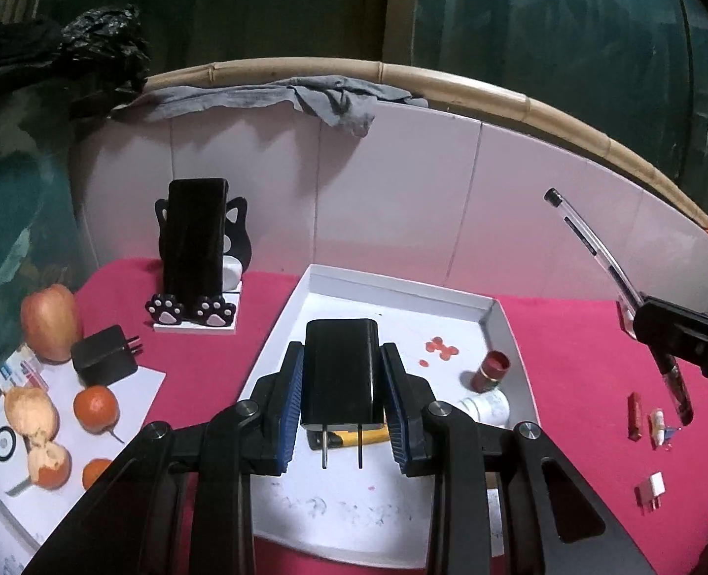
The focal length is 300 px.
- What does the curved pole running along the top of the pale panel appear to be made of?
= Bamboo
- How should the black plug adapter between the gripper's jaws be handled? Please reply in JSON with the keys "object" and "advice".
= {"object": "black plug adapter", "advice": "Grip it firmly by the sides of its body and avoid bending the metal prongs."}
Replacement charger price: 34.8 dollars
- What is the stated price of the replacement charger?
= 34.8 dollars
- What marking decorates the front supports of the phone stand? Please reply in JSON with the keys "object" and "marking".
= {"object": "phone stand", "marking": "paw prints"}
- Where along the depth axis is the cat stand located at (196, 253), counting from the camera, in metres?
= 0.300
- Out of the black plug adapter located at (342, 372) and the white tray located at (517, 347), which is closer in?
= black plug adapter
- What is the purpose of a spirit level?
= A spirit level is used to check whether a surface is horizontal or vertical.
